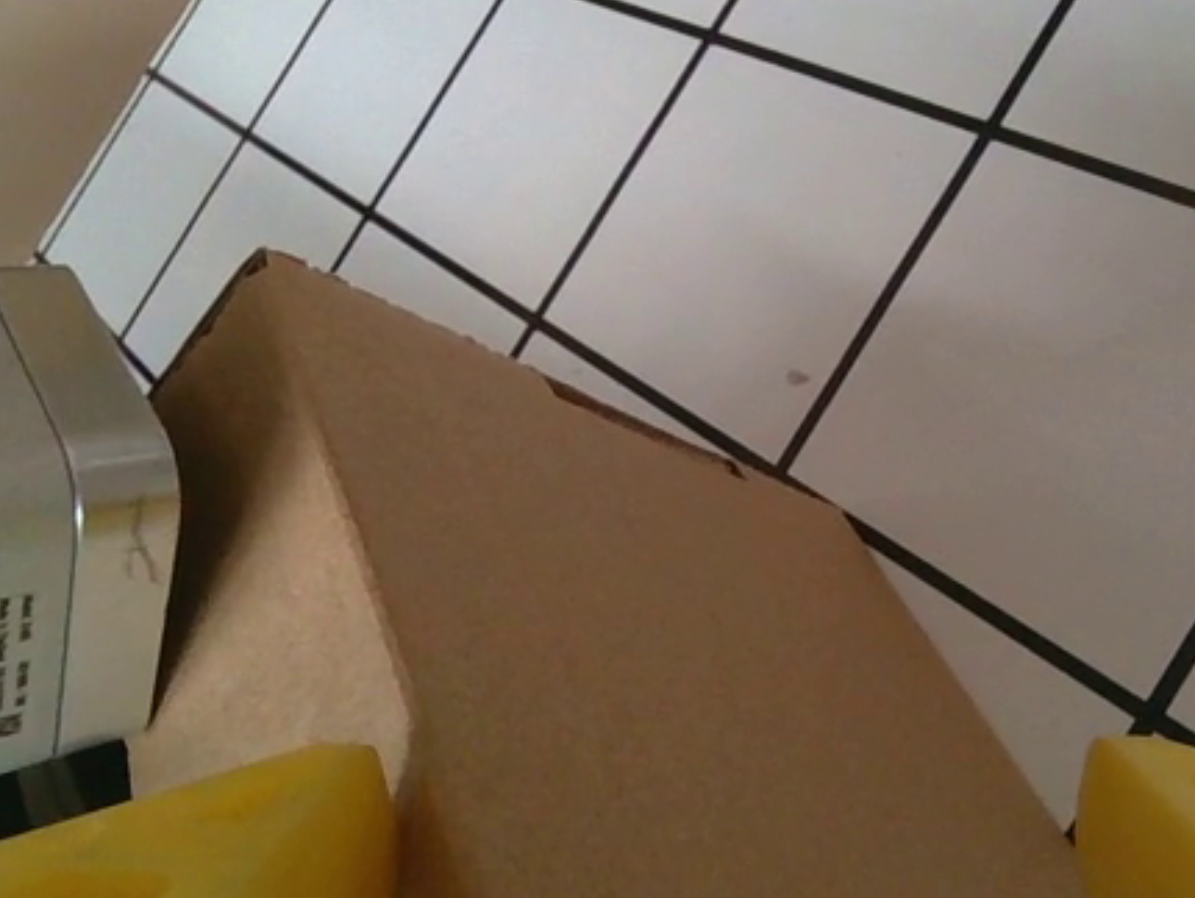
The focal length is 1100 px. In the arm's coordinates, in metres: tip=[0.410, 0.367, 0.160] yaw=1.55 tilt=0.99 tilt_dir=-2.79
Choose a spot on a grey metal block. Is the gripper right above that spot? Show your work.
Grey metal block: at (1, 510)
Spot straight below the gripper: (1103, 847)
Offset right in the image ~ -0.059 m
Offset up in the image ~ 0.027 m
Image right, in the arm's axes = (cos(yaw), sin(yaw)) = (cos(1.55), sin(1.55)) = (0.021, 1.000)
Image up, in the arm's axes = (-sin(yaw), cos(yaw)) = (-1.000, 0.021)
Move = offset right * image right + offset up * image up = -0.059 * (0.021, 1.000) + 0.027 * (-1.000, 0.021) = (-0.028, -0.058) m
Target = tip + move = (0.410, 0.367) + (-0.028, -0.058) = (0.382, 0.309) m
Length of the move = sqrt((-0.028)**2 + (-0.058)**2) = 0.064 m
Lined up (within 0.02 m)? 0.064 >= 0.02, so no
